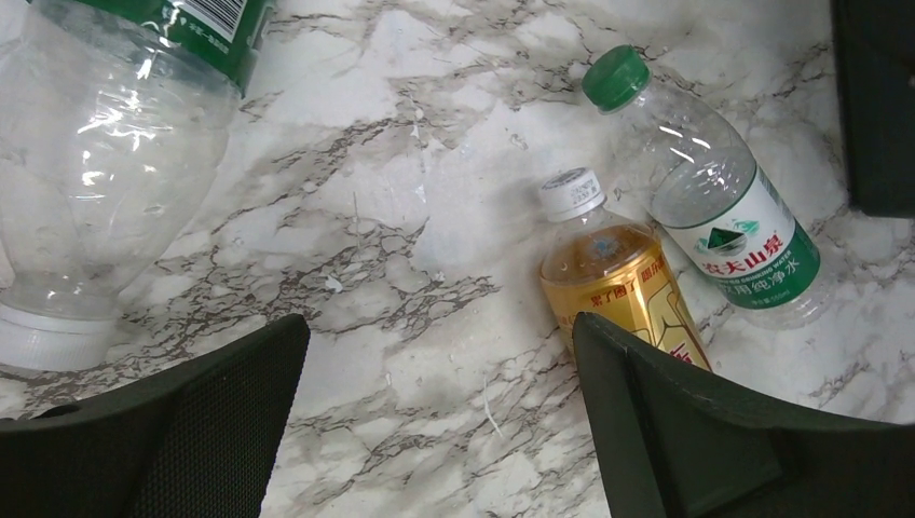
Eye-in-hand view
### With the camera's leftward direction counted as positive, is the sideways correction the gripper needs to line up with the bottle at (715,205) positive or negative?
negative

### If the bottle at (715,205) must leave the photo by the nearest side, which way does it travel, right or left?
right

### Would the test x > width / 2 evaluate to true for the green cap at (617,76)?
yes

